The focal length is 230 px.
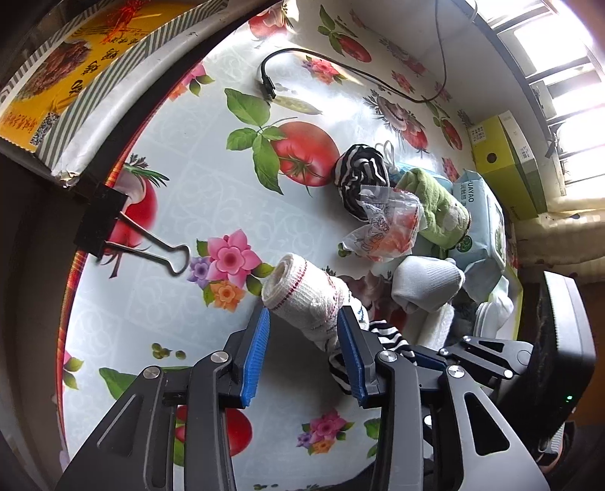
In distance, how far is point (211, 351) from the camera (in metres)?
0.15

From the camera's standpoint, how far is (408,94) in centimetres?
29.1

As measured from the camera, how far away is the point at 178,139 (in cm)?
14.8

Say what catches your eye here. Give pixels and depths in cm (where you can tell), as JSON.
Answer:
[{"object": "flowered tablecloth", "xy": [212, 196], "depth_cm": 15.8}, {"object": "black cable", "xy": [355, 71]}, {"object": "yellow box", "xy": [507, 162]}, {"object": "binder clip", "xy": [113, 230], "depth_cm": 12.5}]

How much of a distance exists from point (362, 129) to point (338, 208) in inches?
4.23

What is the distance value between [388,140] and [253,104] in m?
0.16

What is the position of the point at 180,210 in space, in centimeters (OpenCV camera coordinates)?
(-8.6, -3.1, 14.8)

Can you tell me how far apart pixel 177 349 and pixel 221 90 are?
217 mm

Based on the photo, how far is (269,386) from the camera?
16.0cm

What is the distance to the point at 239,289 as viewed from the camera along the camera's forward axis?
0.16 metres

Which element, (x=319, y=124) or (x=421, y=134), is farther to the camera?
(x=421, y=134)

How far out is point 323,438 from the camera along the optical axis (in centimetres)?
17.1

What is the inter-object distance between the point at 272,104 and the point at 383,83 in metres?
0.20

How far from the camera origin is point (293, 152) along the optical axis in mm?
188

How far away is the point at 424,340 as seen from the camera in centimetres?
20.9

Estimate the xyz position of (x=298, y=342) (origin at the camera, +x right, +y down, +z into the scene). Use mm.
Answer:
(-2, 70, 174)

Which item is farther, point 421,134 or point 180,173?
point 421,134

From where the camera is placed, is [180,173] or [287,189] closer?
[180,173]
